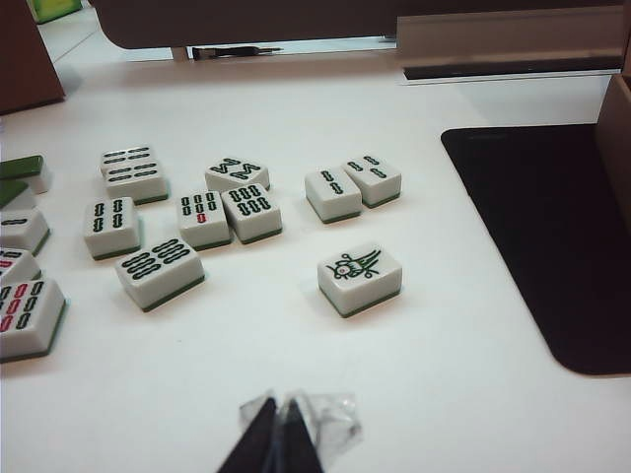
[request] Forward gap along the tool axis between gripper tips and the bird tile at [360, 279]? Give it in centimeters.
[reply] 15.2cm from the fingertips.
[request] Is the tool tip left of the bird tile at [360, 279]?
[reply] yes
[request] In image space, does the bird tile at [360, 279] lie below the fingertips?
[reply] No.
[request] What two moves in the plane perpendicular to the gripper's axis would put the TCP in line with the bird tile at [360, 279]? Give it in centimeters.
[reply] It's 2.9cm to the right and 6.8cm down.
